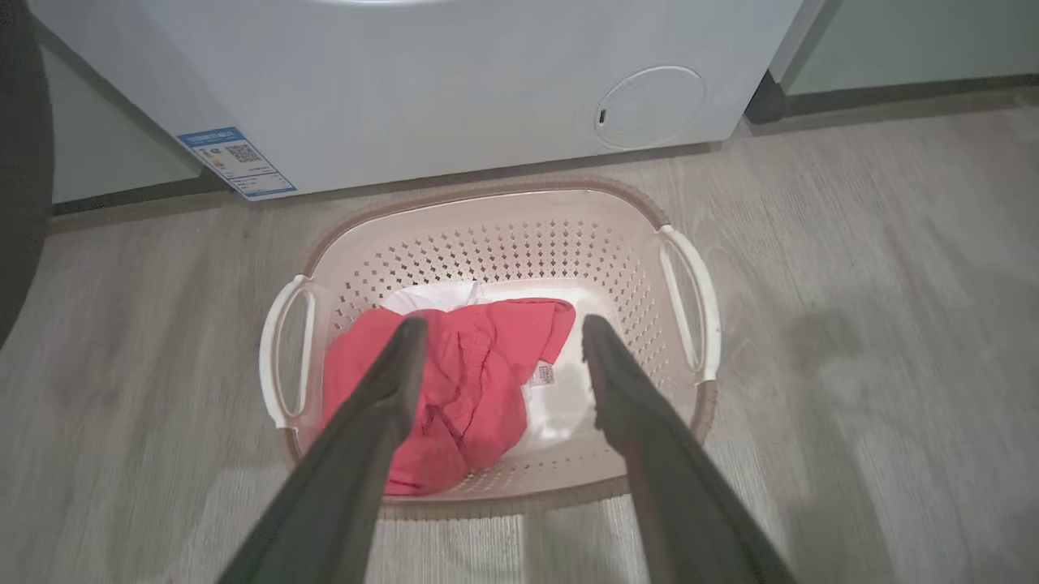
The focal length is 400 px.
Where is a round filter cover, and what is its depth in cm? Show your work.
Pixel: (648, 105)
Endpoints: (596, 115), (706, 99)
Span in pixels = √((706 - 596)² + (115 - 99)²) = 111 px
Physical span ≈ 11.2 cm
Depth = focal length × physical span / span in pixels = 400 × 11.2 / 111 = 40.4 cm
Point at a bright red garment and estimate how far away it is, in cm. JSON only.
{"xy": [472, 381], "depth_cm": 33.8}
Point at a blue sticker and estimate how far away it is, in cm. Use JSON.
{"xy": [235, 162], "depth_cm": 42.9}
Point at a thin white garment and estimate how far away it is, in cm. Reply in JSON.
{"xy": [429, 296], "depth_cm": 40.7}
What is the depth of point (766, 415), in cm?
37.0
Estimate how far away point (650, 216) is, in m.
0.297
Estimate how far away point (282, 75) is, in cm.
33.5
